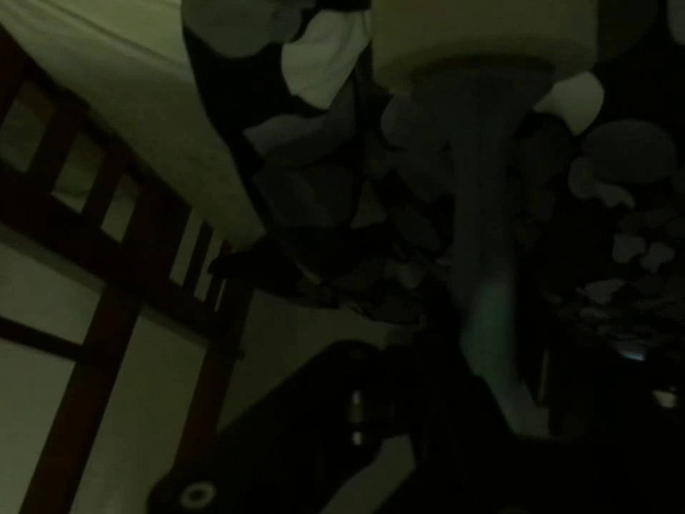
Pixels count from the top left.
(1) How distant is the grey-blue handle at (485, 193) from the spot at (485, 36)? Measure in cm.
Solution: 4.1 cm
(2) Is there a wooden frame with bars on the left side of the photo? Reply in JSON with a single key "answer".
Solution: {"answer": "yes"}
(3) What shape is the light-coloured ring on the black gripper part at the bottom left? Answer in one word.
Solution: Round
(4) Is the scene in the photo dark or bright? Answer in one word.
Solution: Dark
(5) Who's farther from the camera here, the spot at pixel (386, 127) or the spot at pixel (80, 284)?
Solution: the spot at pixel (80, 284)
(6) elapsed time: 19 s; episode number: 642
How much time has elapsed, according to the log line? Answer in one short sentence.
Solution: The elapsed time is 19 s.
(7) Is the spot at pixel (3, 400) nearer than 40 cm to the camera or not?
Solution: no
